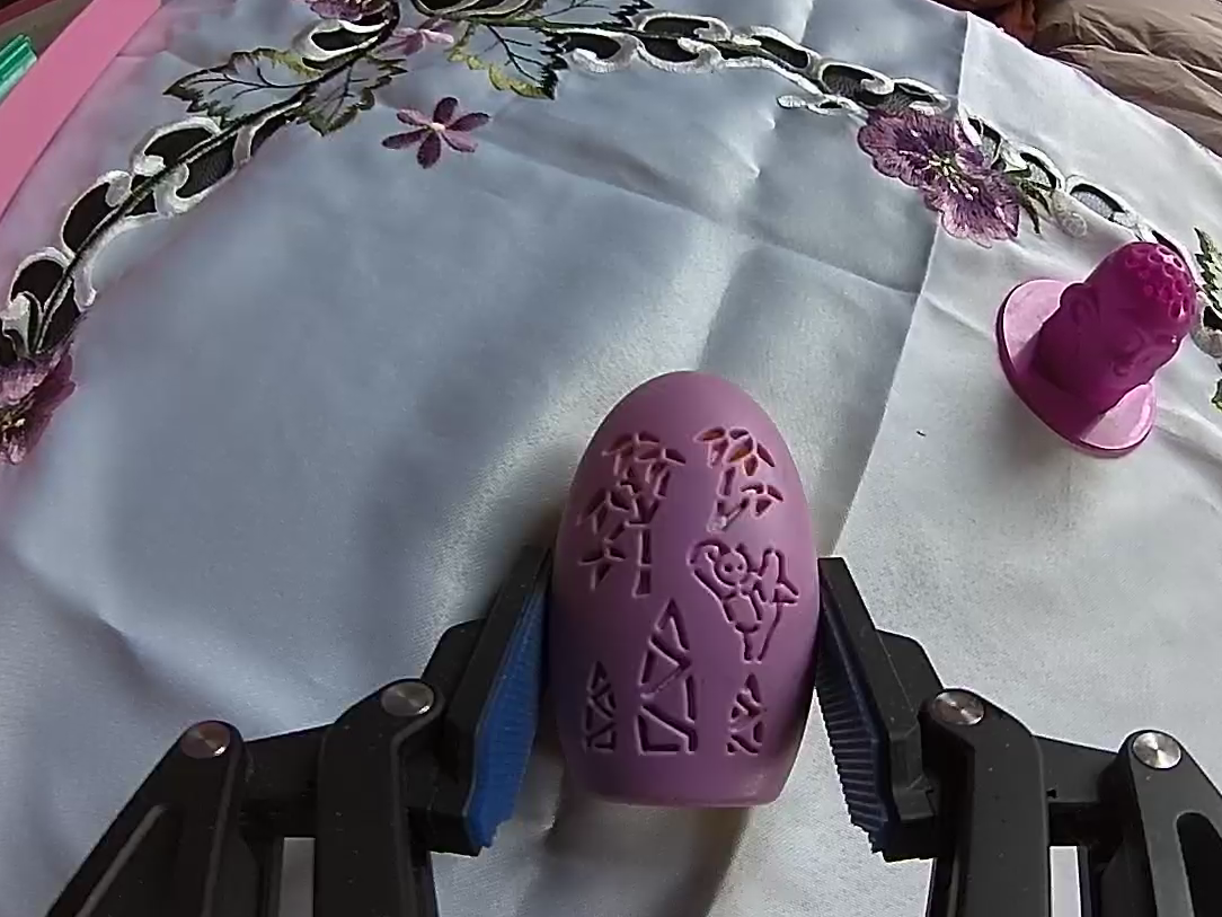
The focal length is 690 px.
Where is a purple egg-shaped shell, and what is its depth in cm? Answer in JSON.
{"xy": [682, 616], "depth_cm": 9.6}
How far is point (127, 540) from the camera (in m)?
0.104
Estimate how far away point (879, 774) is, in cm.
7.1
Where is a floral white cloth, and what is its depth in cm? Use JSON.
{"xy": [450, 152], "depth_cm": 17.0}
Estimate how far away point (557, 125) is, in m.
0.181
